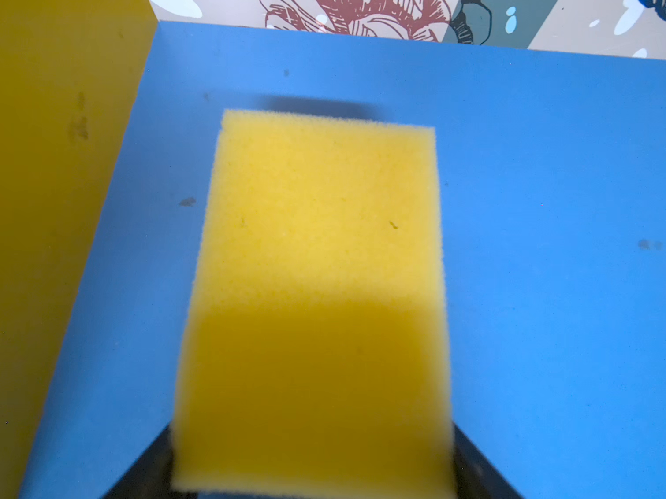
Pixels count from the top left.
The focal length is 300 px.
From this vantage point, how far off is the yellow sponge seen at (317,303) (centimeters)?
7.9 centimeters
What's the z-distance of the surface at (385,120) from the camera (centimeters)?
13.4 centimeters
Tell me the distance from the camera to the blue board seen at (574,256). Give it in centimeters.
12.5 centimeters
Quick one: the surface at (318,353) or the surface at (297,97), which is farther out from the camera?
The surface at (297,97)
Could you estimate how far the surface at (654,320) is from the camera (centimeters)?
12.1 centimeters
